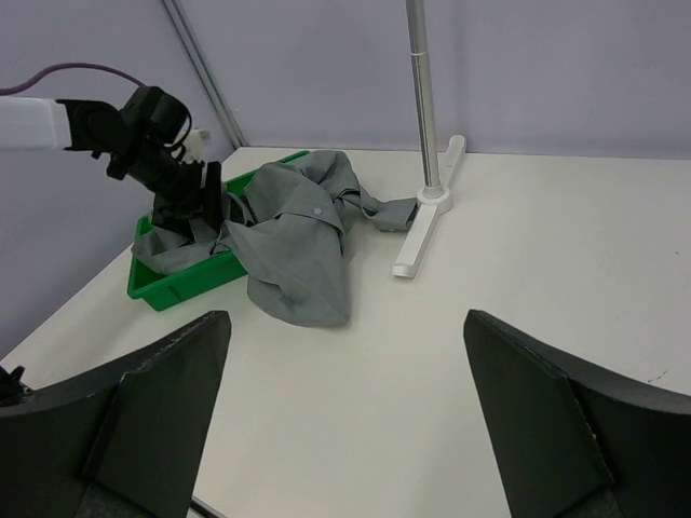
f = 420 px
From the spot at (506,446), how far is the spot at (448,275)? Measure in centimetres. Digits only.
49.8
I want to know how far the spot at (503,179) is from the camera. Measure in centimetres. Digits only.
72.4
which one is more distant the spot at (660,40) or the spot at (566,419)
spot at (660,40)
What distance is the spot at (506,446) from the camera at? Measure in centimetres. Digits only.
11.2
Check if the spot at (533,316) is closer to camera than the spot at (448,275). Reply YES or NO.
YES.
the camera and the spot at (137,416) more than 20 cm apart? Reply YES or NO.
NO.
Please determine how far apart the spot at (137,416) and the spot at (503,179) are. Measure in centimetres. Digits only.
72.9
